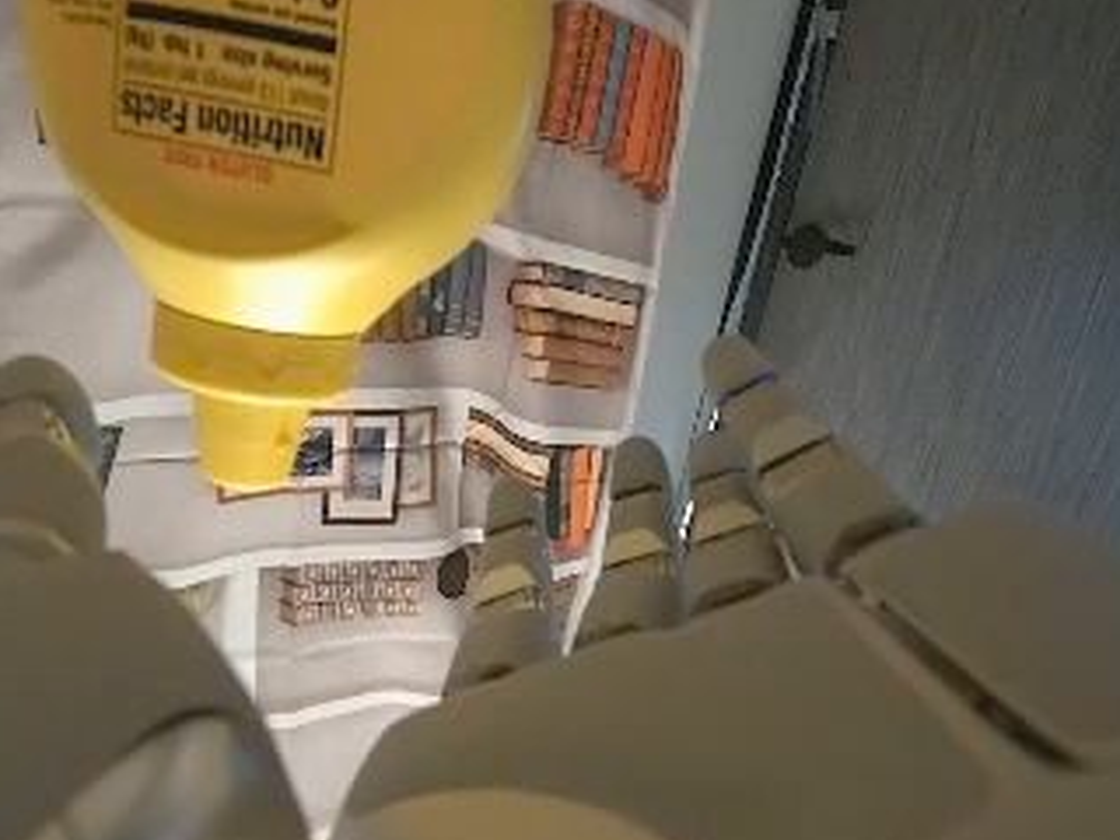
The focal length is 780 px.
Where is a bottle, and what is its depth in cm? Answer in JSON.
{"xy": [292, 54], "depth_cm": 11.8}
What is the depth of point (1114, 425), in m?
1.212
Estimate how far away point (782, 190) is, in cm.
171.9
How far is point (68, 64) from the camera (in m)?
0.128
